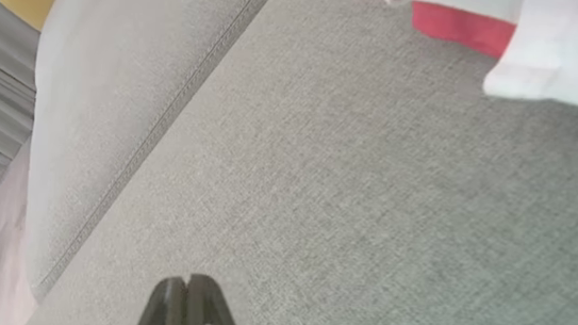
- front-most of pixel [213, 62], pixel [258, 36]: pixel [258, 36]
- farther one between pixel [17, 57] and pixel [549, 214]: pixel [17, 57]
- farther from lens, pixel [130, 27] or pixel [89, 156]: pixel [130, 27]
